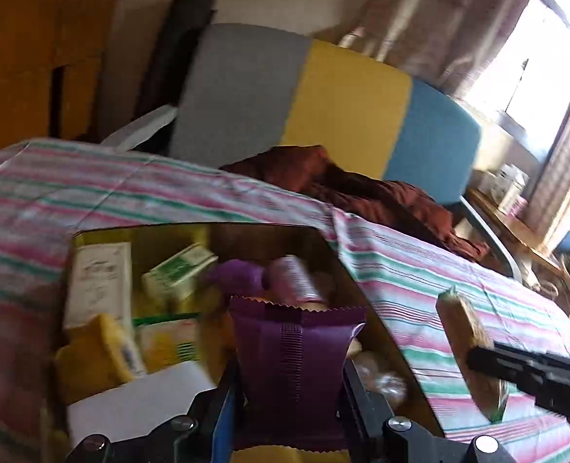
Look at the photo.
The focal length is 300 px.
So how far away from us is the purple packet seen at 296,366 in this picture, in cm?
It's roughly 9.1 cm from the lens.
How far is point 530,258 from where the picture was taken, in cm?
It's about 103.1 cm away.
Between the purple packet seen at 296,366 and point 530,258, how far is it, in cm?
roughly 145.8 cm
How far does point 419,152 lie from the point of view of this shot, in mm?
Estimated at 1019 mm.
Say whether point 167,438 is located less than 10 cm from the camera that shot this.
Yep.
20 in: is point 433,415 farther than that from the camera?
Nope.
